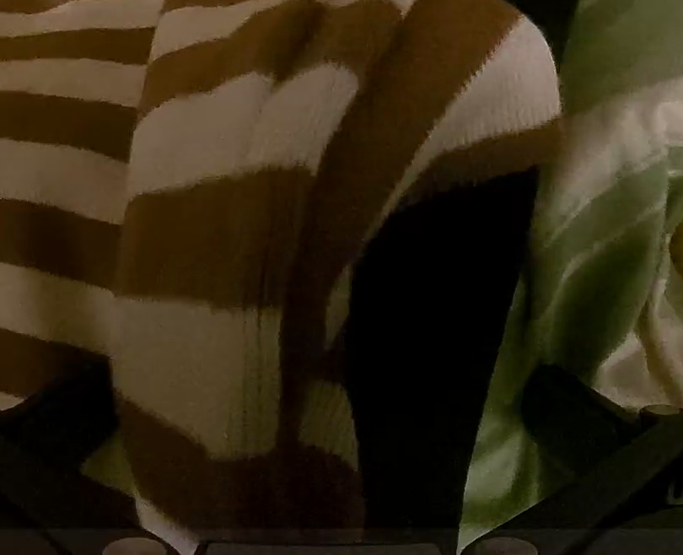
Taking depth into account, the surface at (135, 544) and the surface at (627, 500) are 2 inches apart.
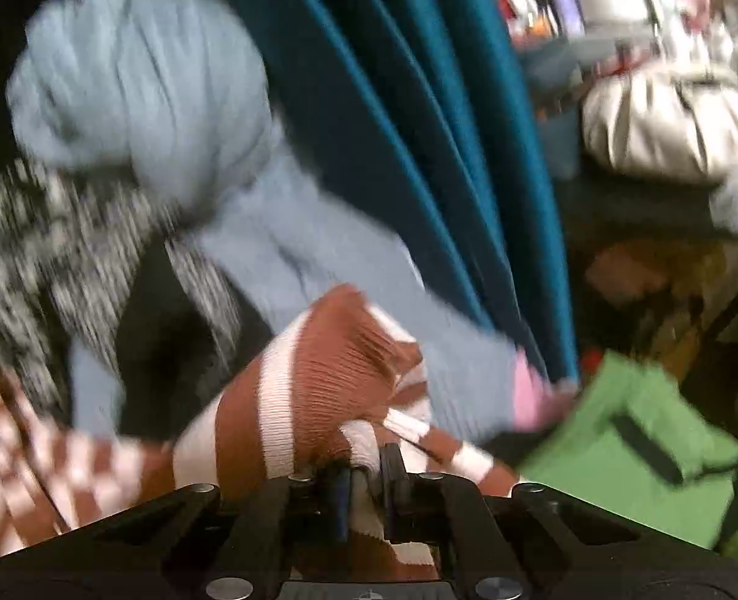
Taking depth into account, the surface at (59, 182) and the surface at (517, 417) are 15 inches apart.
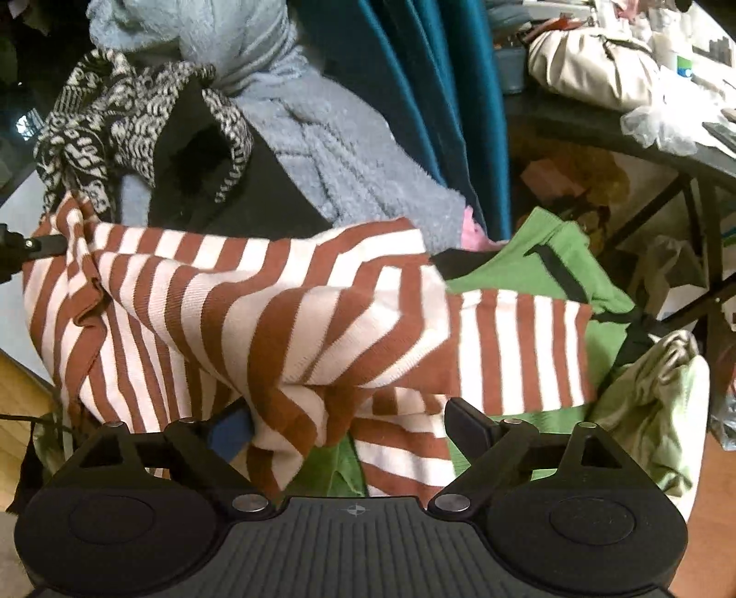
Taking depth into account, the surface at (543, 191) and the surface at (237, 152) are 27 inches apart.
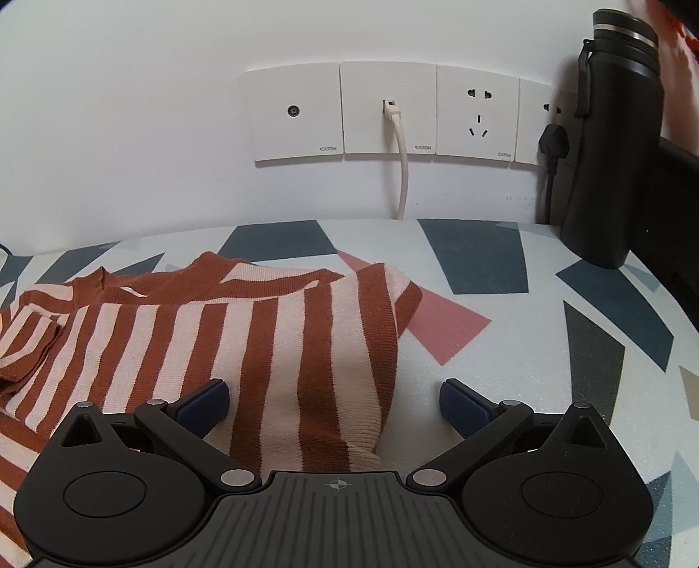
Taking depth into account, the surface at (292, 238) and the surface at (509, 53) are 11 inches apart.
